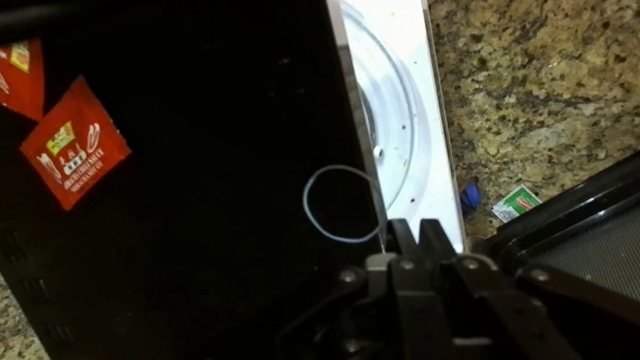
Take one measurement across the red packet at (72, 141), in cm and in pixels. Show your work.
Real size ≈ 4.6 cm
Endpoints: (47, 114), (103, 175)
Size in pixels = sqrt((103 - 47)^2 + (175 - 114)^2) = 83 px
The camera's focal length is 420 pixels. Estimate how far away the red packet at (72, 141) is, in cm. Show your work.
Depth = focal length * real size / size in pixels = 420 * 4.6 / 83 = 23.3 cm
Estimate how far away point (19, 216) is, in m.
0.285
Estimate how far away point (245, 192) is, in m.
0.209
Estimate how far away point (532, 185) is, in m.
0.441
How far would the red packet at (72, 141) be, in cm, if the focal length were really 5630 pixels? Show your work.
Depth = focal length * real size / size in pixels = 5630 * 4.6 / 83 = 312.0 cm
